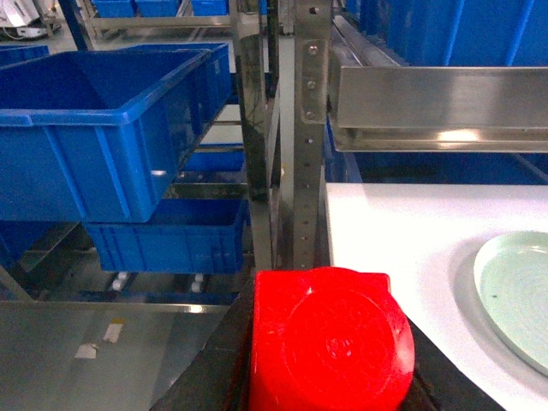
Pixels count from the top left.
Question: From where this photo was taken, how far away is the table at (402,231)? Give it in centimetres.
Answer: It's 43.0 cm away.

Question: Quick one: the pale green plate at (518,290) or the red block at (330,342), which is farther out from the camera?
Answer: It's the pale green plate.

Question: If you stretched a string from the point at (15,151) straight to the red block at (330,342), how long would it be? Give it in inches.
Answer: My estimate is 19.7 in.

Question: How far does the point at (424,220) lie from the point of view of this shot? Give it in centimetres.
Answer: Estimated at 44.4 cm.

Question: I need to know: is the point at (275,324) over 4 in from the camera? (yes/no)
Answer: No

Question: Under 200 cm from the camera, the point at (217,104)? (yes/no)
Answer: Yes

